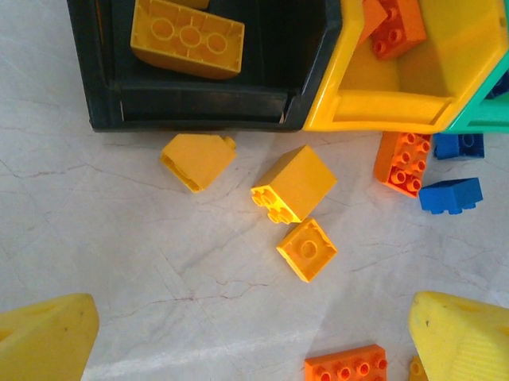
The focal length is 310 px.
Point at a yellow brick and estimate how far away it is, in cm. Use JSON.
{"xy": [188, 36], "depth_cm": 18.3}
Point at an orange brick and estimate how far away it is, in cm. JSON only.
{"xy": [406, 163], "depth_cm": 23.1}
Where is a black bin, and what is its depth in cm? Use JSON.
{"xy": [199, 107], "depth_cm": 16.7}
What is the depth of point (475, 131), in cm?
24.5
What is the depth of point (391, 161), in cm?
23.3
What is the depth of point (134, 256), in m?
0.19
